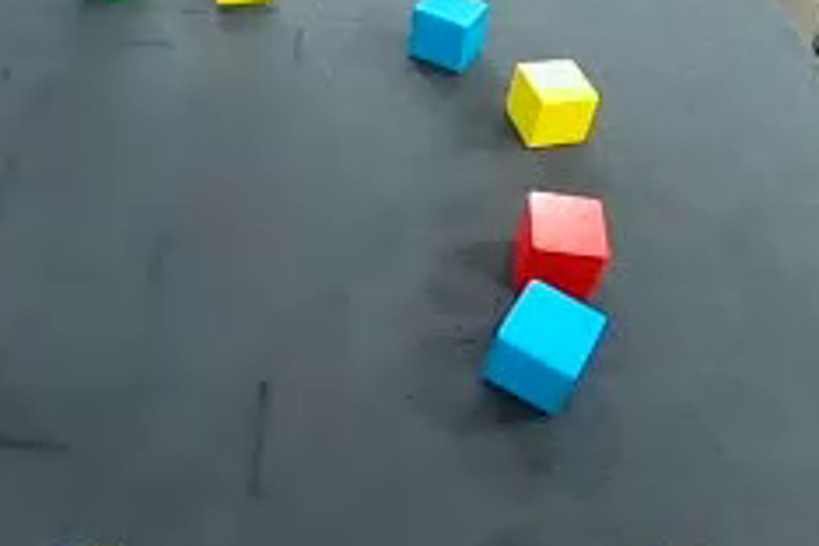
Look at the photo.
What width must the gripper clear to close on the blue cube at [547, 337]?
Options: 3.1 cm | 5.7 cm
3.1 cm
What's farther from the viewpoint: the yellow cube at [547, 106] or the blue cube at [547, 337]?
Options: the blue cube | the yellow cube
the yellow cube
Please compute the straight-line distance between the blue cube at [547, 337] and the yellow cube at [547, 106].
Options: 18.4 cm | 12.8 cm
12.8 cm
